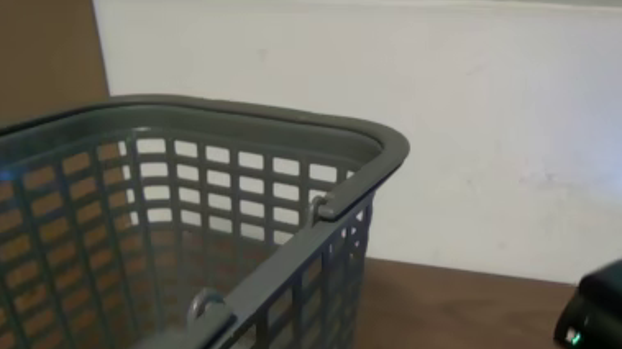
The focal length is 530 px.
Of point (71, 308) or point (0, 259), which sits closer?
point (0, 259)

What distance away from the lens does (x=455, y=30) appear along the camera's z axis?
62.2cm

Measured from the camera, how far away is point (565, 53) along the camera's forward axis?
1.944 ft

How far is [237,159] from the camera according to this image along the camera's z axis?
1.561 feet

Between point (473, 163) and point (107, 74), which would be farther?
point (107, 74)

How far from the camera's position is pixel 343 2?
651mm

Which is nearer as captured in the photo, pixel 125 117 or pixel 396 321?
pixel 125 117

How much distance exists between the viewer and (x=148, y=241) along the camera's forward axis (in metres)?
0.53

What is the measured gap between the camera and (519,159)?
648 mm

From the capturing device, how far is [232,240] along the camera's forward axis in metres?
0.50

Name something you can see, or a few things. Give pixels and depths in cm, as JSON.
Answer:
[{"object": "white wall", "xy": [525, 113], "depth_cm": 62.8}]

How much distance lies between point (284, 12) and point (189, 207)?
0.29 metres

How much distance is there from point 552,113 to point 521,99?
4.1 centimetres

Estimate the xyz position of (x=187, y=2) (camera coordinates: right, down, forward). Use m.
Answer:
(-0.152, -0.216, 0.707)

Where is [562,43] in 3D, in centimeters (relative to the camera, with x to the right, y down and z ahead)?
(28.6, -14.9, 59.0)

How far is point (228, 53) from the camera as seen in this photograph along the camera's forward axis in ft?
2.34

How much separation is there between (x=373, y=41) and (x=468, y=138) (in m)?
0.17

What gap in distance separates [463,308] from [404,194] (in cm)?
17.1
